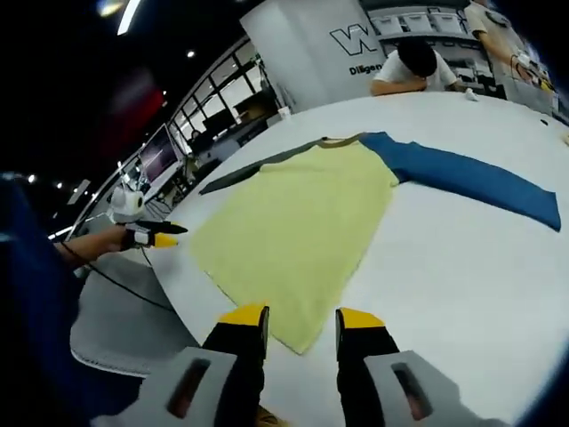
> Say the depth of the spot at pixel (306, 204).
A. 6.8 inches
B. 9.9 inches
B
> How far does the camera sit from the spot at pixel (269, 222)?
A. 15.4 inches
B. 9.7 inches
B
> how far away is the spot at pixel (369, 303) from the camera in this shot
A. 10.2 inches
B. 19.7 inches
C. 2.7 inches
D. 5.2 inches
D
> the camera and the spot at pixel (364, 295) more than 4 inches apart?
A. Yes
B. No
A
